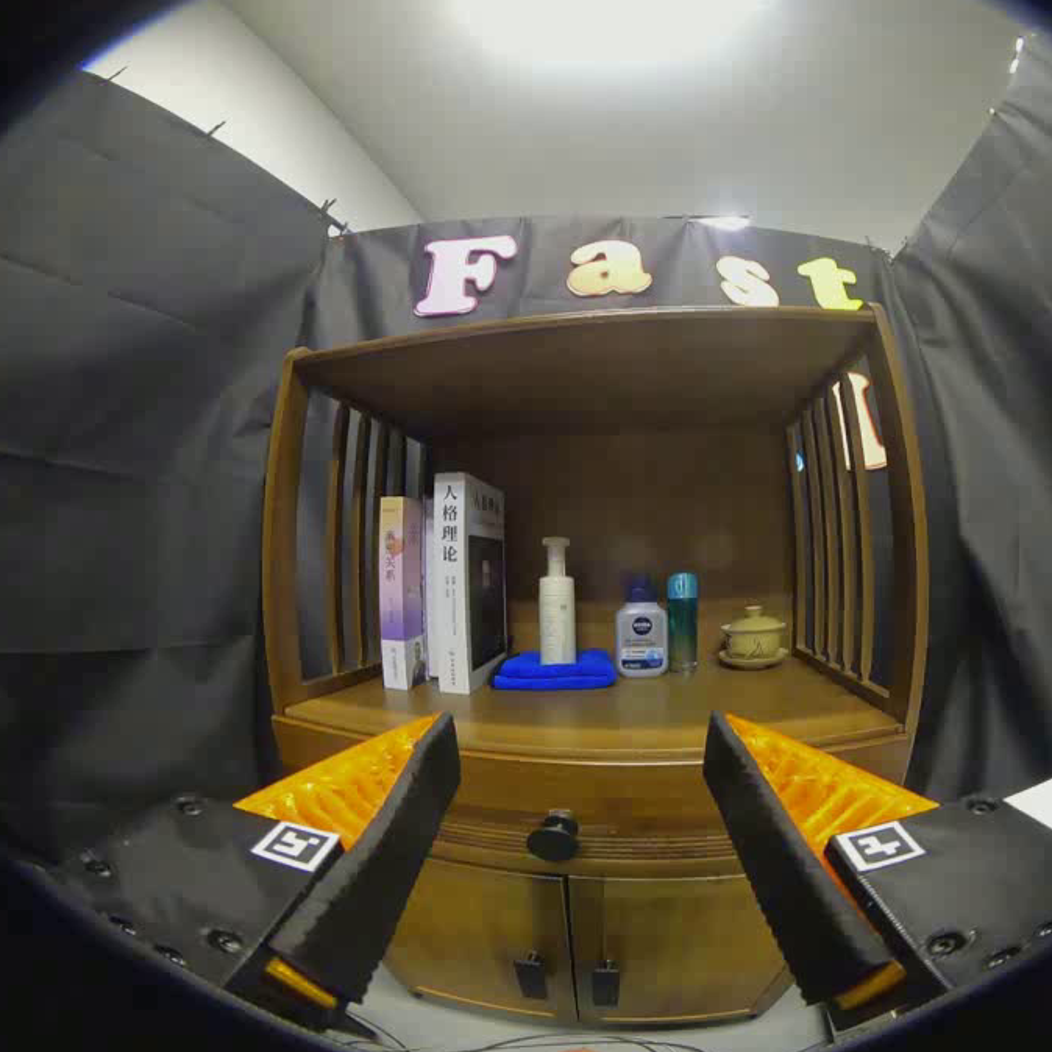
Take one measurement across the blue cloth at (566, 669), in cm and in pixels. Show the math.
Actual size ≈ 13.0 cm
Edges: (496, 671), (613, 668)
Size in the image = √((613 − 496)² + (671 − 668)²) = 117 px
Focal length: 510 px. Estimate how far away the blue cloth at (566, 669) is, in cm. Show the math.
Depth = focal length × actual size ÷ size in the image = 510 × 13.0 ÷ 117 = 56.7 cm
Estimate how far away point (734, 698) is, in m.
0.473
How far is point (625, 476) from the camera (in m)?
0.728
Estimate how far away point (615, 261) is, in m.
1.601
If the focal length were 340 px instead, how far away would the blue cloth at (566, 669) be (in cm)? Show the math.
Depth = focal length × actual size ÷ size in the image = 340 × 13.0 ÷ 117 = 37.8 cm
